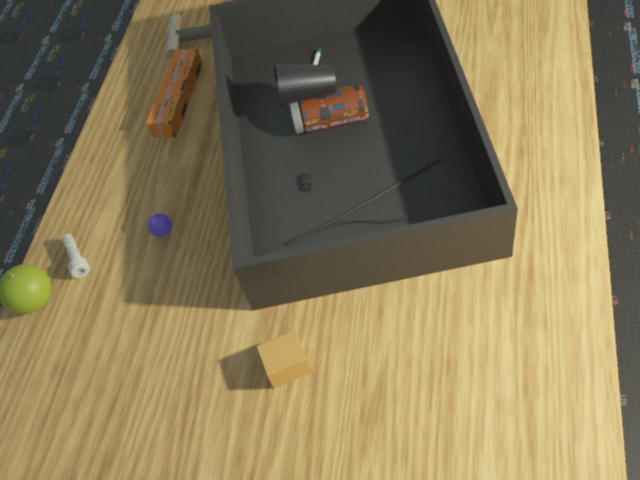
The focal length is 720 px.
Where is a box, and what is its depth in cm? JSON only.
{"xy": [175, 93], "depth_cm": 135.1}
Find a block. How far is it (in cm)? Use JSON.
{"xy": [284, 359], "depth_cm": 99.4}
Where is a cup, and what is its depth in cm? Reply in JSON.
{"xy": [303, 82], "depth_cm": 119.8}
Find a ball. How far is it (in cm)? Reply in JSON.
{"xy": [159, 225], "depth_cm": 117.8}
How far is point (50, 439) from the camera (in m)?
1.028
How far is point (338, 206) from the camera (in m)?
1.185
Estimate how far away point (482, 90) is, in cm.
128.9
